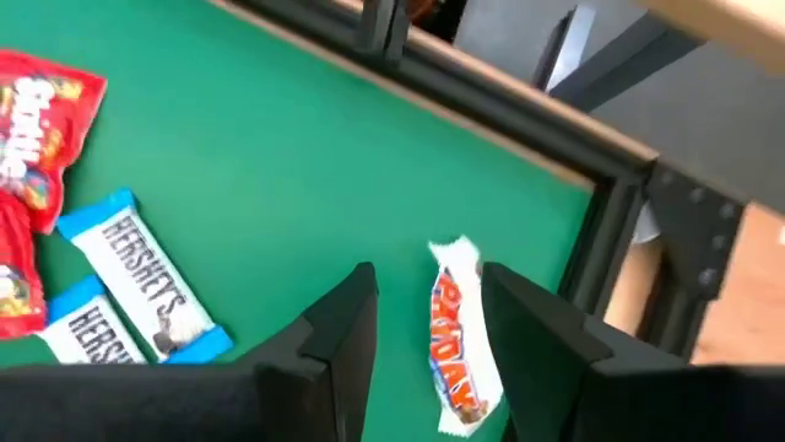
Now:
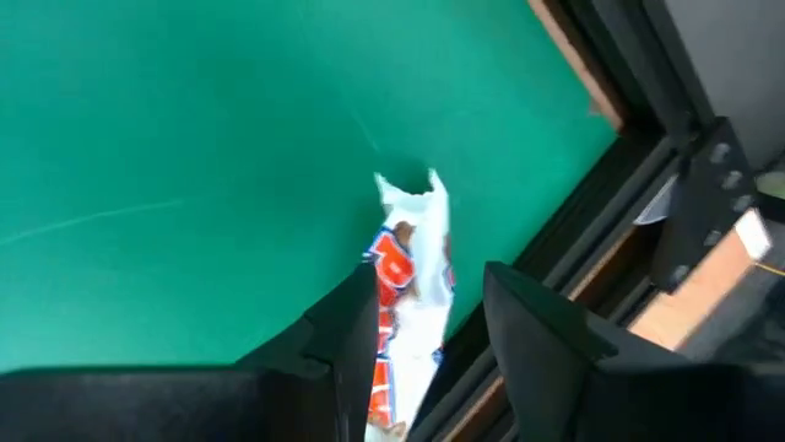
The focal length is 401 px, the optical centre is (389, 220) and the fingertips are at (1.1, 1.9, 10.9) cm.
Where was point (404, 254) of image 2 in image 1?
[454, 283]
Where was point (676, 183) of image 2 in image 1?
[649, 207]
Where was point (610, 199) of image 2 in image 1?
[601, 229]
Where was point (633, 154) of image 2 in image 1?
[603, 196]
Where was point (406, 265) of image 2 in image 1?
[457, 289]
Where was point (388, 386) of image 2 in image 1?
[468, 377]
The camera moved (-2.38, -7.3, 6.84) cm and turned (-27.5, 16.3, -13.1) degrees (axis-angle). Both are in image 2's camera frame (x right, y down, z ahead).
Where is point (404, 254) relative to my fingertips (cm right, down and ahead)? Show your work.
Same point in image 1: (454, 283)
Lens distortion: small
Without the rotation = (454, 283) rotated by (27.5, -16.3, 13.1) degrees = (345, 86)
Shift in y = 86 - 254 = -168 px
Pixels from centre = 86 - 220 = -134 px
Depth = (focal length * move down - pixels from centre * move ahead) / shift = (401 * (-7.3) - (-134) * 6.84) / (-168) = (-2927.3 - (-916.56)) / (-168) = -2010.74 / (-168) = 12.0 cm
Right of the camera = (x - centre x) * depth / focal length = (404 - 389) * 12.0 / 401 = 0.4 cm
Down from the camera = (y - centre y) * depth / focal length = (254 - 220) * 12.0 / 401 = 1.0 cm
From the fingertips = (right, down, depth) - fingertips = (0.4, 1.0, 12.0) - (1.1, 1.9, 10.9) = (-0.7, -0.9, 1.1) cm
Would closing now pinch that exact spot? maybe
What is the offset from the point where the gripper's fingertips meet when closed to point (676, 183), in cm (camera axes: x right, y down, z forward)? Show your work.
Same point in image 1: (649, 207)
Lens distortion: small
Without the rotation = (649, 207) rotated by (27.5, -16.3, 13.1) degrees = (543, 61)
Shift in x = 543 - 676 = -133 px
Pixels from centre = 543 - 389 = 154 px
Depth = (focal length * move right - pixels from centre * move ahead) / shift = (401 * (-2.38) - 154 * 6.84) / (-133) = (-954.38 - 1053.36) / (-133) = -2007.74 / (-133) = 15.1 cm
Right of the camera ~ 11.0 cm
Down from the camera ~ -1.4 cm
From the fingertips = (right, down, depth) - fingertips = (11.0, -1.4, 15.1) - (1.1, 1.9, 10.9) = (9.9, -3.3, 4.2) cm
Would closing now pinch that exact spot? no
